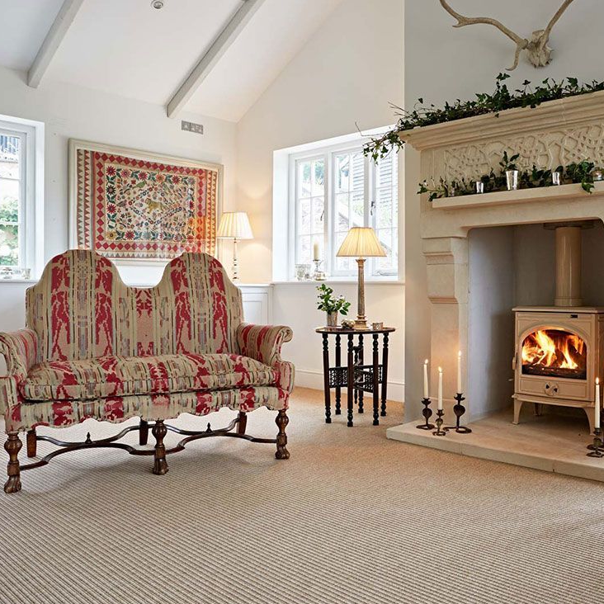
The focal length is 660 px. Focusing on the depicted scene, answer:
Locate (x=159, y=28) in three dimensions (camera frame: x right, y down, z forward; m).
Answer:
(-1.11, -2.13, 5.14)

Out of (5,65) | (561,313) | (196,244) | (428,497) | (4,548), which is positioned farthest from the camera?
(196,244)

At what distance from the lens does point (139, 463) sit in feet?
10.9

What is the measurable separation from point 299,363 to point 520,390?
2.51m

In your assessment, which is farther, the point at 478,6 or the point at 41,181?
the point at 41,181

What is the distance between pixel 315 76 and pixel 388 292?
2039 millimetres

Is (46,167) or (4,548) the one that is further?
(46,167)

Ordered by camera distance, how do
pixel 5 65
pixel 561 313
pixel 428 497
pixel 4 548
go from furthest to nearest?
pixel 5 65, pixel 561 313, pixel 428 497, pixel 4 548

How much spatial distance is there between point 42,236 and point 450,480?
3.79 m

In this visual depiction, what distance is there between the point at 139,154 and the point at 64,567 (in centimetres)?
426

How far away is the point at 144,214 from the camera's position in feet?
19.0

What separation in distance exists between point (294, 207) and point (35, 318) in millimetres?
3322

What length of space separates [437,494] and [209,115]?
4574 millimetres

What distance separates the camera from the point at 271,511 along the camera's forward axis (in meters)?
2.59

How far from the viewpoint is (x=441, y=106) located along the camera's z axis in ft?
13.3

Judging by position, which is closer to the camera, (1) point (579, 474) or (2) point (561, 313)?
(1) point (579, 474)

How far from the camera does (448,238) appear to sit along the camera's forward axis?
380 centimetres

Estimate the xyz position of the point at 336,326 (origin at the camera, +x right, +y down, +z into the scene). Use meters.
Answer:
(0.24, 0.17, 4.58)

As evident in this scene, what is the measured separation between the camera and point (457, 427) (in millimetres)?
3736

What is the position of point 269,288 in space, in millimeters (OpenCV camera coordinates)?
(-304, -127, 6155)

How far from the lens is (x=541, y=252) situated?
421cm

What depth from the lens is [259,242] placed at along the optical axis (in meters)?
6.31

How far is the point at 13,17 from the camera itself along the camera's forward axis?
4.65 metres
